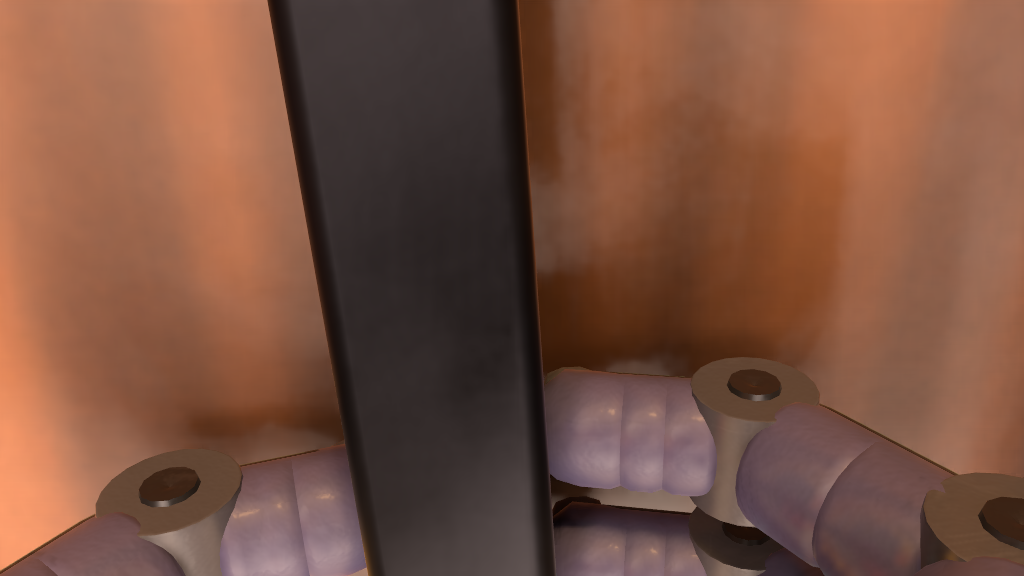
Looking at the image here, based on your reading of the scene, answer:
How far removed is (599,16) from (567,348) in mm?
31

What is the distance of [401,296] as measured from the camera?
6.1cm

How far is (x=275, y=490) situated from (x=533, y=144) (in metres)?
0.038

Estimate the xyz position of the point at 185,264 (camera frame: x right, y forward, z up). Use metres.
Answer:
(-0.031, 0.081, 0.002)

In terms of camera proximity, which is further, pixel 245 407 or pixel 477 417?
pixel 245 407

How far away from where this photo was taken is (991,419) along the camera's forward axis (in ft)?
0.293

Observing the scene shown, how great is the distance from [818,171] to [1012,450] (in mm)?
39

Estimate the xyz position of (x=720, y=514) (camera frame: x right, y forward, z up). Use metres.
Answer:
(0.018, 0.074, -0.019)

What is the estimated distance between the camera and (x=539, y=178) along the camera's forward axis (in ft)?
0.255

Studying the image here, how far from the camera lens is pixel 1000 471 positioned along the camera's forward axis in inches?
3.62

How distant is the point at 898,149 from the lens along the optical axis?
77 millimetres

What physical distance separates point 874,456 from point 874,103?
3.1 cm

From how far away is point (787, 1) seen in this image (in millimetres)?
72

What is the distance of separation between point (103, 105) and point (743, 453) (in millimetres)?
61

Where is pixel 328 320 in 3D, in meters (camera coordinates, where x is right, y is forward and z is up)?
(-0.013, 0.063, -0.002)

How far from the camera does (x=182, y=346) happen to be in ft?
0.277

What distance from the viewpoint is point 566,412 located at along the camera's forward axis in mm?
74

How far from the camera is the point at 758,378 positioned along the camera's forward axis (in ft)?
0.242
